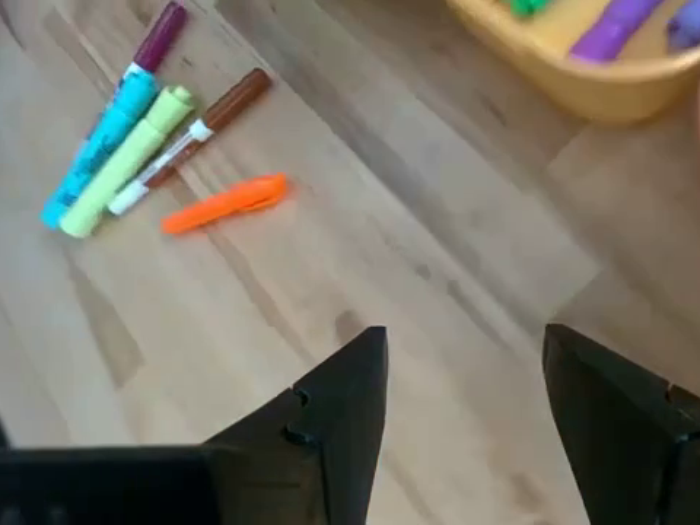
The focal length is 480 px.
the purple marker at pixel x=600, y=44 along-axis distance ahead of gripper - 117 millimetres
approach-axis distance from fingertips to the adjoining yellow bin at pixel x=661, y=78 - 42 millimetres
tool-frame planar gripper move to the purple marker at pixel x=600, y=44 - right 63 millimetres; up 72 millimetres
Wrist camera up/down from the tool axis toward the adjoining yellow bin at pixel x=661, y=78 - up
